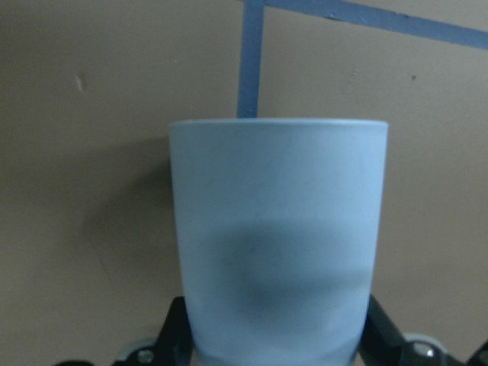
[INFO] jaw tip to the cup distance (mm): 86
